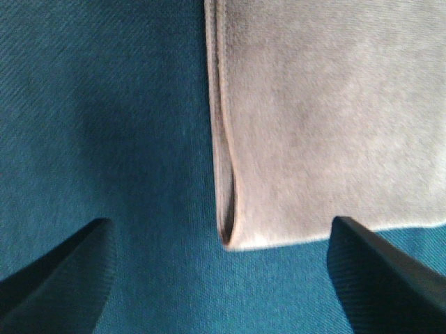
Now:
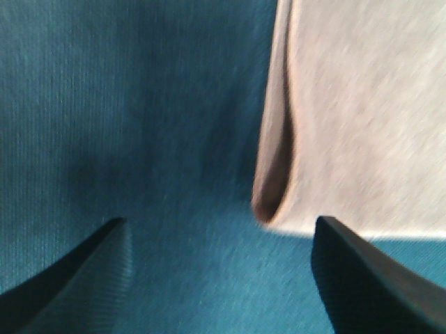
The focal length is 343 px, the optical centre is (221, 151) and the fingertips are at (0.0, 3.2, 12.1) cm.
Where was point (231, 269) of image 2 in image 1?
[210, 278]
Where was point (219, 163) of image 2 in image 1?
[185, 202]
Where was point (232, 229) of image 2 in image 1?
[205, 249]
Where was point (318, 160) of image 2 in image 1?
[262, 190]
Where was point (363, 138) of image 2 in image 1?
[301, 165]
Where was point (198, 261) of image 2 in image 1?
[183, 276]
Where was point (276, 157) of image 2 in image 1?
[229, 192]
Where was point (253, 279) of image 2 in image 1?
[229, 282]
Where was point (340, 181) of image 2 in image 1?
[285, 202]
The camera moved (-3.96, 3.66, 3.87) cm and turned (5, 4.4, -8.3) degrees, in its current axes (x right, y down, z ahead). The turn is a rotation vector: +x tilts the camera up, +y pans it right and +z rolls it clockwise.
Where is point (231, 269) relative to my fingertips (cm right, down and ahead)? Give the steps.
Match in image 1: (210, 278)
Lens distortion: small
Without the rotation = (210, 278) rotated by (-5, -4.4, 8.3) degrees = (161, 309)
Disparity in x = 161 - 231 = -70 px
Pixels from centre = 161 - 221 = -60 px
Depth = (focal length * move right - pixels from centre * move ahead) / disparity = (343 * (-3.96) - (-60) * 3.87) / (-70) = (-1358.28 - (-232.2)) / (-70) = -1126.08 / (-70) = 16.1 cm
Right of the camera = (x - centre x) * depth / focal length = (231 - 221) * 16.1 / 343 = 0.5 cm
Down from the camera = (y - centre y) * depth / focal length = (269 - 151) * 16.1 / 343 = 5.5 cm
Offset = (right, down, depth) - fingertips = (0.5, 5.5, 16.1) - (0.0, 3.2, 12.1) = (0.5, 2.3, 4.0) cm
Would closing now pinch that exact spot? no
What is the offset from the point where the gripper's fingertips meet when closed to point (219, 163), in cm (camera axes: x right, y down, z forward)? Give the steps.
Match in image 1: (185, 202)
Lens distortion: small
Without the rotation = (185, 202) rotated by (-5, -4.4, 8.3) degrees = (148, 226)
Disparity in x = 148 - 219 = -71 px
Pixels from centre = 148 - 221 = -73 px
Depth = (focal length * move right - pixels from centre * move ahead) / disparity = (343 * (-3.96) - (-73) * 3.87) / (-71) = (-1358.28 - (-282.51)) / (-71) = -1075.77 / (-71) = 15.2 cm
Right of the camera = (x - centre x) * depth / focal length = (219 - 221) * 15.2 / 343 = -0.1 cm
Down from the camera = (y - centre y) * depth / focal length = (163 - 151) * 15.2 / 343 = 0.5 cm
Offset = (right, down, depth) - fingertips = (-0.1, 0.5, 15.2) - (0.0, 3.2, 12.1) = (-0.1, -2.7, 3.1) cm
Would closing now pinch that exact spot? no
